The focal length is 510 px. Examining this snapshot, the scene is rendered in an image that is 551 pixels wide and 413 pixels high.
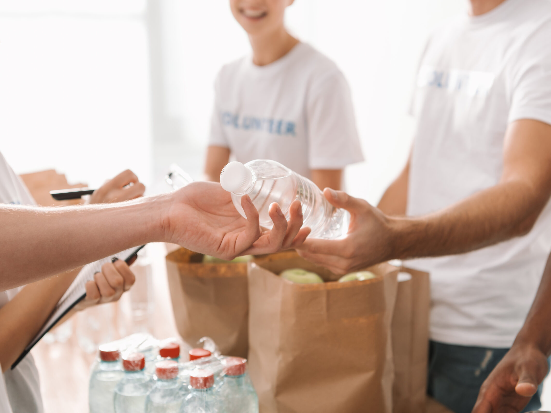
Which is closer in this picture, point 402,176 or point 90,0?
point 402,176

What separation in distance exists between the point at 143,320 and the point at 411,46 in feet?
6.90

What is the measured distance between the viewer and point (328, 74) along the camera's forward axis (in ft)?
5.07

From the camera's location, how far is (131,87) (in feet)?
12.9

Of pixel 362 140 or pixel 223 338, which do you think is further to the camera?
pixel 362 140

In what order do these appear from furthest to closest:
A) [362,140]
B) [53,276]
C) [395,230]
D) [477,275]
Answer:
[362,140], [477,275], [395,230], [53,276]

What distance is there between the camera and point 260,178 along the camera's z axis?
90cm

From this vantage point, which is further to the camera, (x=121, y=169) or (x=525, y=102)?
(x=121, y=169)

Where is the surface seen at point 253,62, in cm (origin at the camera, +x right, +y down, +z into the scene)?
(-7, -49, 172)

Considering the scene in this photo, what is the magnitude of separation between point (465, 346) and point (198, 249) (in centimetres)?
77

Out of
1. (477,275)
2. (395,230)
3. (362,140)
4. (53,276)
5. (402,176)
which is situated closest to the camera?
(53,276)

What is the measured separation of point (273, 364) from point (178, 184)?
1.38 feet

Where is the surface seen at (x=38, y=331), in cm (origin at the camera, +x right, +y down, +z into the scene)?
(-44, 23, 95)

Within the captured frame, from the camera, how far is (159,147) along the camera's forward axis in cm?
420

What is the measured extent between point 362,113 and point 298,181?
2611 mm

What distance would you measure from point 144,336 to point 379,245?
0.50 m

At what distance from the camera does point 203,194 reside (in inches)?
33.3

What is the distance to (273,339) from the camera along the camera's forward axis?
0.91 metres

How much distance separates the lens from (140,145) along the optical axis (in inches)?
160

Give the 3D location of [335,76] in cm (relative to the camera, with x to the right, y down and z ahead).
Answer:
(18, -40, 155)

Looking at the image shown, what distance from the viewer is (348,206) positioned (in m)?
0.89

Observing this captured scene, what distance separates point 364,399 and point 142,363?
15.5 inches

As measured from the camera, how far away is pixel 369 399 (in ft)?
2.95
